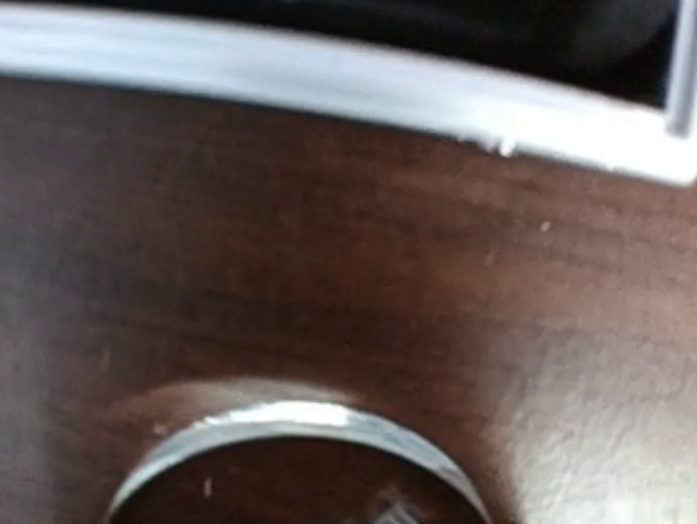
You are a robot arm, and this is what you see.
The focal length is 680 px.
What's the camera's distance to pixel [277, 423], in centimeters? Pixel [277, 423] sits 8.6 centimetres from the camera.
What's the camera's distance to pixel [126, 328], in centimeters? Pixel [126, 328] sits 8.3 centimetres from the camera.
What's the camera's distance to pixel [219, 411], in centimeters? Pixel [219, 411] sits 8.5 centimetres from the camera.
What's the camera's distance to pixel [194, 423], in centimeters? Pixel [194, 423] sits 8.6 centimetres from the camera.
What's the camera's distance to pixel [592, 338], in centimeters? Pixel [592, 338] sits 8.6 centimetres from the camera.
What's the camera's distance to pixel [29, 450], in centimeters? Pixel [29, 450] sits 8.5 centimetres from the camera.
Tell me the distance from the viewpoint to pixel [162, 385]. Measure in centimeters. The camera sees pixel [162, 385] at a depth of 8.4 centimetres.
